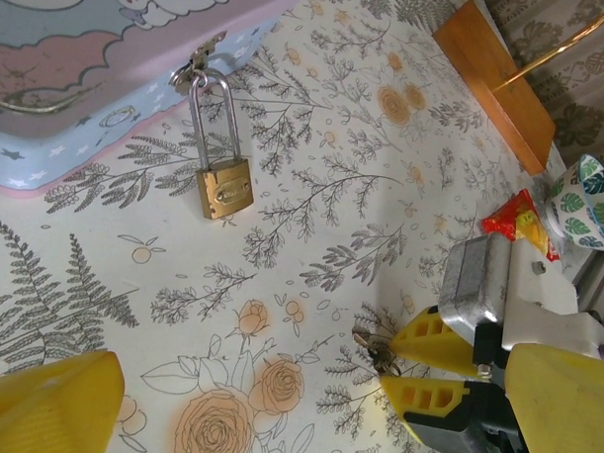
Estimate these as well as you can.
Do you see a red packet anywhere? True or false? true
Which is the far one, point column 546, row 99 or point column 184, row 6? point column 546, row 99
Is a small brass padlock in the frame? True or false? true
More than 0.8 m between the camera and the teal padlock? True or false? can't see any teal padlock
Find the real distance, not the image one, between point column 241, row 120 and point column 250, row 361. about 0.144 m
